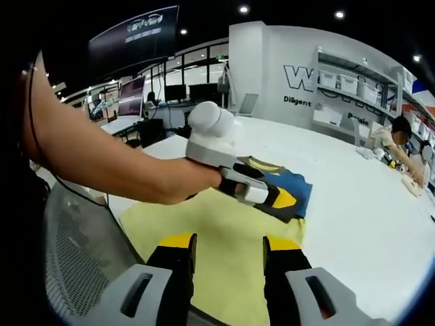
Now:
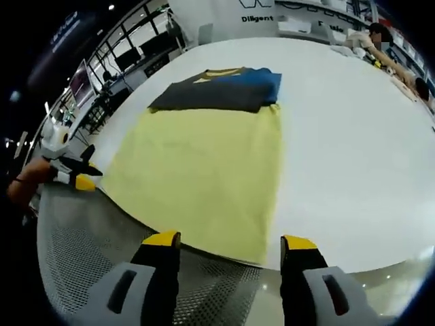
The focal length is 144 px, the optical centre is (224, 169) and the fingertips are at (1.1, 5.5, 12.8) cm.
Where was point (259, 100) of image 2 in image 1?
[291, 211]
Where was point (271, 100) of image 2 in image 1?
[301, 214]
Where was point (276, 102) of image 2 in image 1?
[304, 218]
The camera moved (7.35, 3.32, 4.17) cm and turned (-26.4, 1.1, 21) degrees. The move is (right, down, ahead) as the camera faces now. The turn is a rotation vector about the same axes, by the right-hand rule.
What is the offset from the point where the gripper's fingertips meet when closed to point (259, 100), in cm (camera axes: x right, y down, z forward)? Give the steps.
In image 1: (291, 211)
Lens distortion: too large to triangulate
Depth ~ 23.8 cm
Right of the camera ~ 6.3 cm
Down from the camera ~ -12.9 cm
Offset = (right, down, depth) - fingertips = (6.3, -12.9, 23.8) - (1.1, 5.5, 12.8) = (5.2, -18.4, 11.0) cm
Would closing now pinch that exact spot? no
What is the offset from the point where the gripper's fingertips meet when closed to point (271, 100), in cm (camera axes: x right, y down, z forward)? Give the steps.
In image 1: (301, 214)
Lens distortion: too large to triangulate
Depth ~ 22.3 cm
Right of the camera ~ 8.2 cm
Down from the camera ~ -12.3 cm
Offset = (right, down, depth) - fingertips = (8.2, -12.3, 22.3) - (1.1, 5.5, 12.8) = (7.1, -17.8, 9.5) cm
Would closing now pinch that exact spot? no
